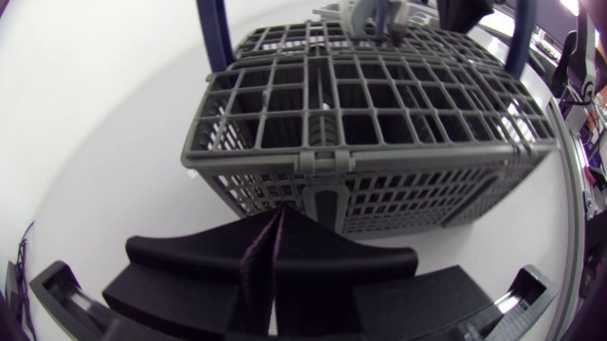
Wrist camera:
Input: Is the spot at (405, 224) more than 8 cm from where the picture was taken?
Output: yep
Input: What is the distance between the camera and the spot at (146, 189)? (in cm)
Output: 22.3
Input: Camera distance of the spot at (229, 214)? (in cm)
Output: 19.2
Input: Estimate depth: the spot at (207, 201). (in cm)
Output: 20.4
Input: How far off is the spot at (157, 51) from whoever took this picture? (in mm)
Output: 425
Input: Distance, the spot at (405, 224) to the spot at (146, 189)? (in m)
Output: 0.284
